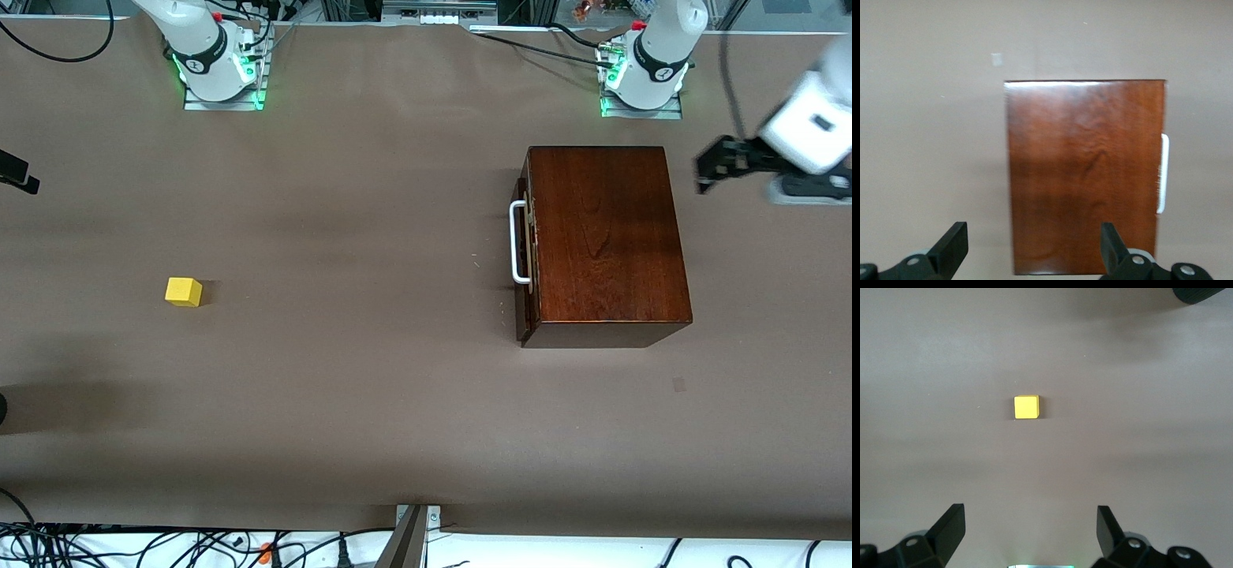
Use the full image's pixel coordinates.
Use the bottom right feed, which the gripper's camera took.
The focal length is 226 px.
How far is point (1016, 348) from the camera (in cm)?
52.4
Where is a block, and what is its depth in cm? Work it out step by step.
Position in the image: (1026, 407)
Edge pixels: (1014, 407), (1039, 407)
Apparent size = 1039 - 1014 = 25 px
Actual size ≈ 5.6 cm
Distance from the camera = focal length * actual size / apparent size = 226 * 5.6 / 25 = 50.6 cm
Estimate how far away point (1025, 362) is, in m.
0.530
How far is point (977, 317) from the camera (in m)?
0.514
